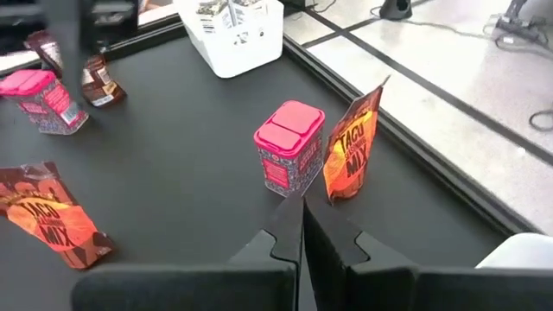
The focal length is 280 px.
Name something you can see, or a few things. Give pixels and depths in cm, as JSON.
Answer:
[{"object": "white bin", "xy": [233, 31], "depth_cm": 41.4}, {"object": "upright orange-brown sachet", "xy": [354, 151], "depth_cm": 26.4}]

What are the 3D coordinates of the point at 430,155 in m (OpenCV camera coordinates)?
(0.168, 0.000, 0.306)

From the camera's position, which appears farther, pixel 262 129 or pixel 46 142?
pixel 46 142

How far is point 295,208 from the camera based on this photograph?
89 millimetres

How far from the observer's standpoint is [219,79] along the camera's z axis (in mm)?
467

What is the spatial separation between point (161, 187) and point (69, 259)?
112 millimetres

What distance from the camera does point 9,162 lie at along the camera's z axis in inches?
15.50

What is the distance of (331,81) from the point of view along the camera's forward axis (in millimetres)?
404

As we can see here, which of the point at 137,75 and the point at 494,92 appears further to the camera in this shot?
the point at 494,92

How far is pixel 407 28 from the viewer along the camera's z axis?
210.4cm

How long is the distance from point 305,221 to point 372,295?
4.4cm

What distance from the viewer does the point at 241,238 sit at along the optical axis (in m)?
0.286

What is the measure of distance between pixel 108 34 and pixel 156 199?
0.179 metres

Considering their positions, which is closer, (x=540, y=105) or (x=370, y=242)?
(x=370, y=242)

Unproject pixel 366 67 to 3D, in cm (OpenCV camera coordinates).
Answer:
(58.9, -58.7, 185.1)

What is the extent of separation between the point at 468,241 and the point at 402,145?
0.391 ft

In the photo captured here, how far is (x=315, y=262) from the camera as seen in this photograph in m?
0.082

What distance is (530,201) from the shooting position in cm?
114.1
